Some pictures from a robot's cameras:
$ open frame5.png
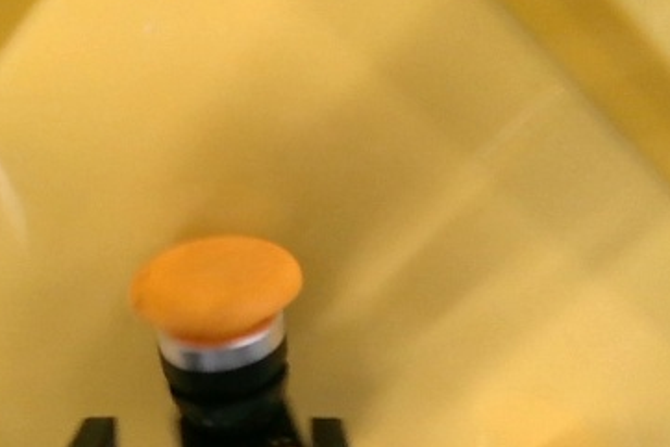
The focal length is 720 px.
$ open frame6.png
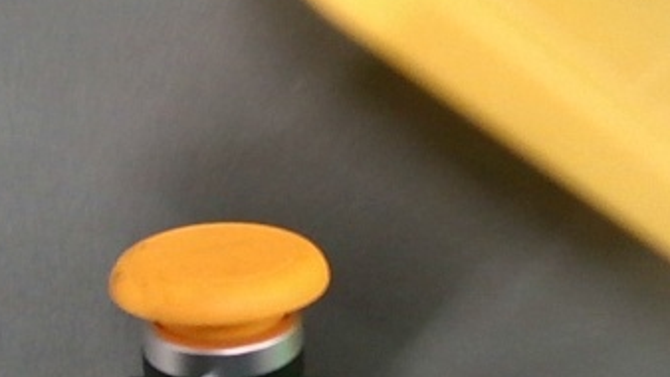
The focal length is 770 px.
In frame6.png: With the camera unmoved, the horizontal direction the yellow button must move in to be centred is right.
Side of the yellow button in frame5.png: left.
